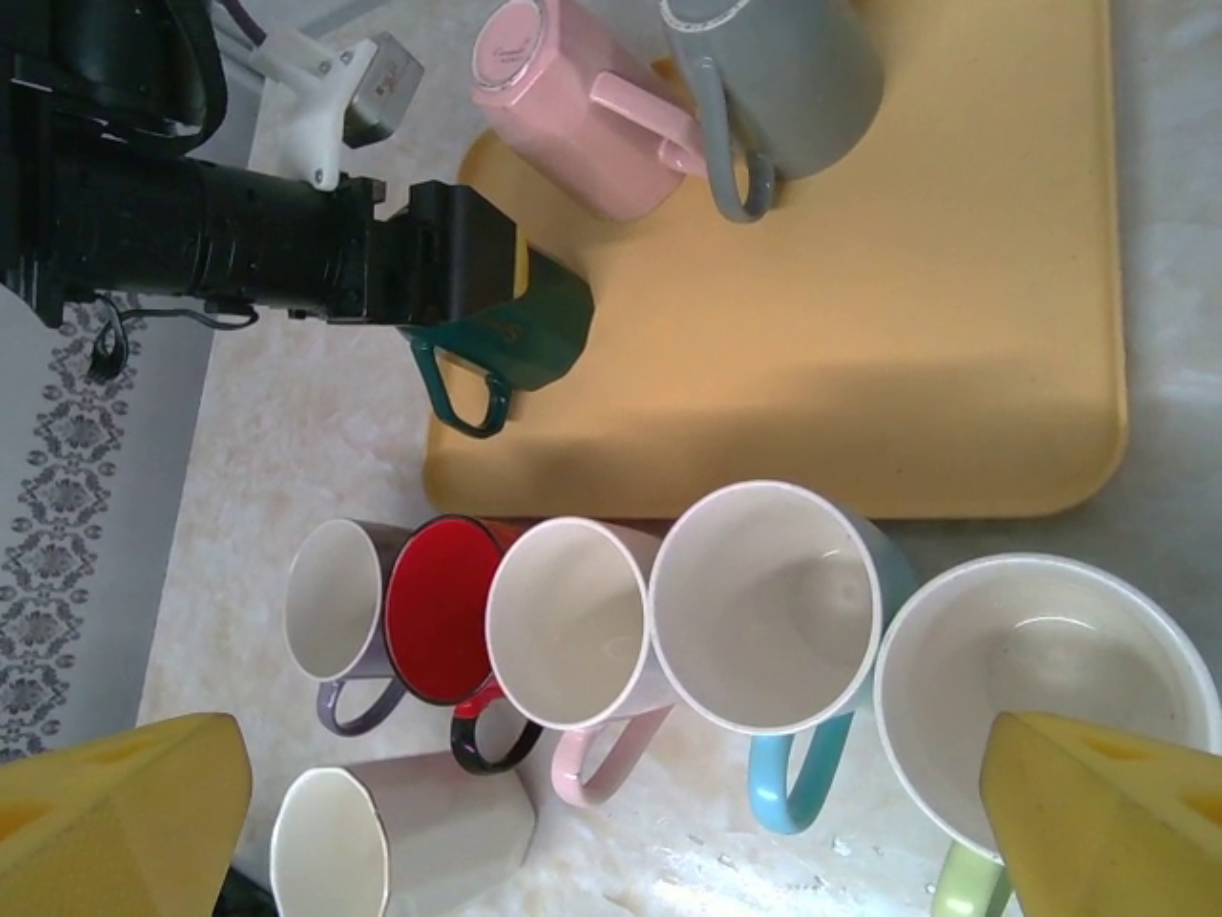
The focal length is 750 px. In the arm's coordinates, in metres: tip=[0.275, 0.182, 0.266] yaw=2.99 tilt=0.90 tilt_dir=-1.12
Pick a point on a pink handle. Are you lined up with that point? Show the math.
Pink handle: pixel (575, 746)
Where the gripper would land if lowered straight down: (974, 688)
Gap right in the image ≈ -0.135 m
Gap up in the image ≈ -0.021 m
Image right, in the arm's axes = (cos(yaw), sin(yaw)) = (cos(2.99), sin(2.99)) = (-0.989, 0.151)
Image up, in the arm's axes = (-sin(yaw), cos(yaw)) = (-0.151, -0.989)
Move = gap right × image right + gap up × image up = -0.135 × (-0.989, 0.151) + (-0.021) × (-0.151, -0.989) = (0.137, 0.000) m
Goal = tip + move = (0.275, 0.182) + (0.137, 0.000) = (0.412, 0.182) m
Distance to move = √(0.137² + 0.000²) = 0.137 m
Lined up (within 0.02 m)? 0.137 ≥ 0.02, so no
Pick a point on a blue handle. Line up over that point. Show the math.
Blue handle: pixel (787, 812)
Where the gripper would land if lowered straight down: (974, 688)
Gap right in the image ≈ -0.049 m
Gap up in the image ≈ -0.038 m
Image right, in the arm's axes = (cos(yaw), sin(yaw)) = (cos(2.99), sin(2.99)) = (-0.989, 0.151)
Image up, in the arm's axes = (-sin(yaw), cos(yaw)) = (-0.151, -0.989)
Move = gap right × image right + gap up × image up = -0.049 × (-0.989, 0.151) + (-0.038) × (-0.151, -0.989) = (0.054, 0.030) m
Goal = tip + move = (0.275, 0.182) + (0.054, 0.030) = (0.329, 0.212) m
Distance to move = √(0.054² + 0.030²) = 0.062 m
Already lined up (within 0.02 m)? 0.062 ≥ 0.02, so no
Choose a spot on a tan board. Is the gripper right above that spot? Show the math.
Tan board: pixel (902, 344)
Where the gripper would land if lowered straight down: (974, 688)
Gap right in the image ≈ -0.016 m
Gap up in the image ≈ 0.147 m
Image right, in the arm's axes = (cos(yaw), sin(yaw)) = (cos(2.99), sin(2.99)) = (-0.989, 0.151)
Image up, in the arm's axes = (-sin(yaw), cos(yaw)) = (-0.151, -0.989)
Move = gap right × image right + gap up × image up = -0.016 × (-0.989, 0.151) + 0.147 × (-0.151, -0.989) = (-0.006, -0.148) m
Goal = tip + move = (0.275, 0.182) + (-0.006, -0.148) = (0.269, 0.034) m
Distance to move = √((-0.006)² + (-0.148)²) = 0.148 m
Lined up (within 0.02 m)? 0.148 ≥ 0.02, so no
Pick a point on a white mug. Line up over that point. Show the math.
White mug: pixel (401, 835)
Where the gripper would land if lowered straight down: (974, 688)
Gap right in the image ≈ -0.219 m
Gap up in the image ≈ -0.061 m
Image right, in the arm's axes = (cos(yaw), sin(yaw)) = (cos(2.99), sin(2.99)) = (-0.989, 0.151)
Image up, in the arm's axes = (-sin(yaw), cos(yaw)) = (-0.151, -0.989)
Move = gap right × image right + gap up × image up = -0.219 × (-0.989, 0.151) + (-0.061) × (-0.151, -0.989) = (0.226, 0.027) m
Goal = tip + move = (0.275, 0.182) + (0.226, 0.027) = (0.501, 0.209) m
Distance to move = √(0.226² + 0.027²) = 0.228 m
Already lined up (within 0.02 m)? 0.228 ≥ 0.02, so no
